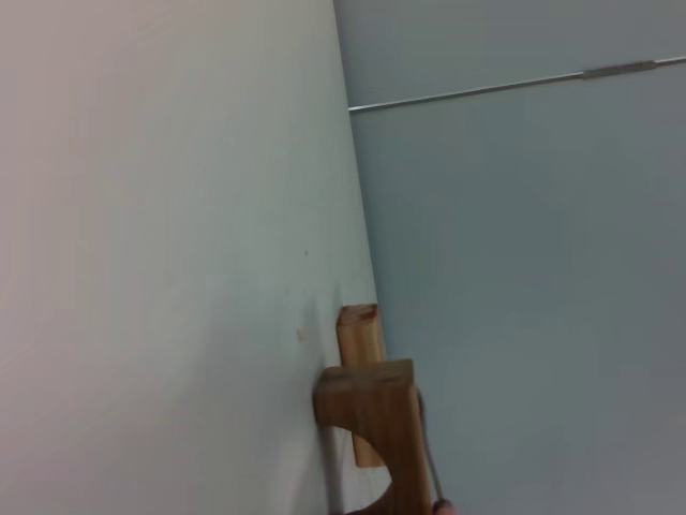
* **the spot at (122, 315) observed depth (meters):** 0.080
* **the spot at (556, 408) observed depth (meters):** 0.507
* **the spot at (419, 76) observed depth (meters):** 0.470
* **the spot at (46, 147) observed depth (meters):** 0.069
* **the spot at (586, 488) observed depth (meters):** 0.527
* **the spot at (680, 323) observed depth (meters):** 0.471
